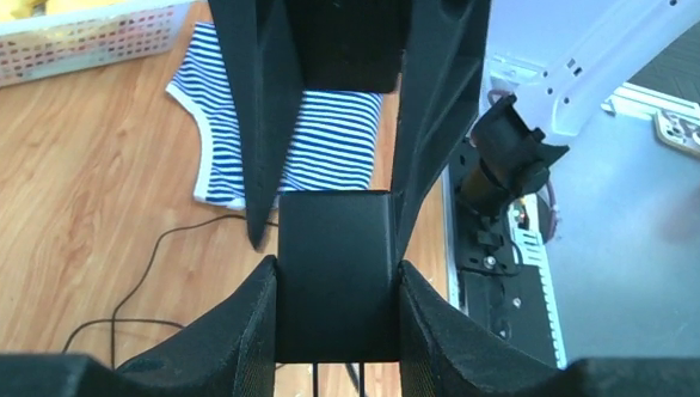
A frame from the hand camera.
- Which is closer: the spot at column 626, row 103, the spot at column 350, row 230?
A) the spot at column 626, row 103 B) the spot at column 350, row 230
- B
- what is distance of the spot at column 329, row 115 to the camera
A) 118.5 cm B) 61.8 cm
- B
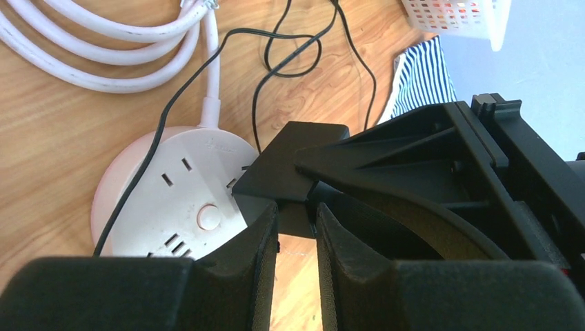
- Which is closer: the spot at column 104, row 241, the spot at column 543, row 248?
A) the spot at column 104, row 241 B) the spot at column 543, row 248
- B
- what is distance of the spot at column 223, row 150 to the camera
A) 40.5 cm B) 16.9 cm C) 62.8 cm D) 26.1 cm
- B
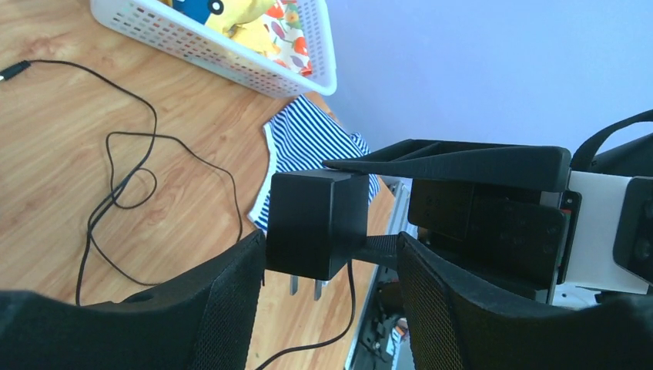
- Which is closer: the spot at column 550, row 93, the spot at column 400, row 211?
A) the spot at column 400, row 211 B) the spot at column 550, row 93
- B
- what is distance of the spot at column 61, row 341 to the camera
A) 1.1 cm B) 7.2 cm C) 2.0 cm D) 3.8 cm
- D
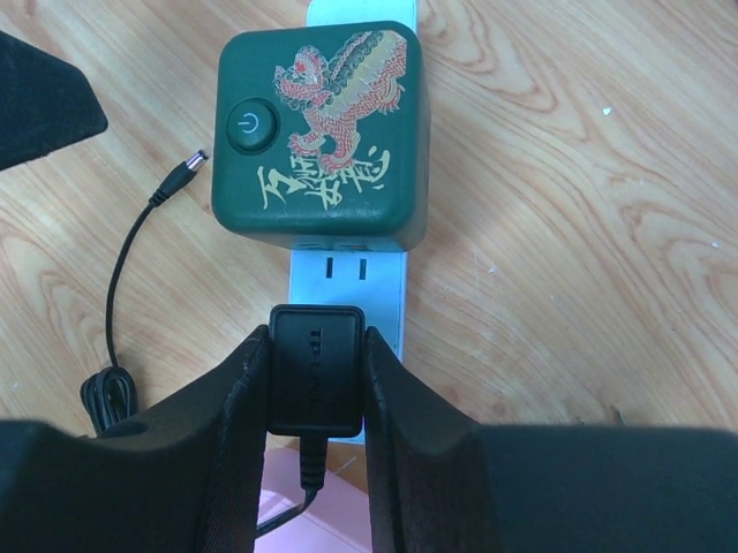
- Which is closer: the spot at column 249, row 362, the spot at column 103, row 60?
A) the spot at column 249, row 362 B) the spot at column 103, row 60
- A
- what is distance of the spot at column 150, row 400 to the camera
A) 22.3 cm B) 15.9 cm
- A
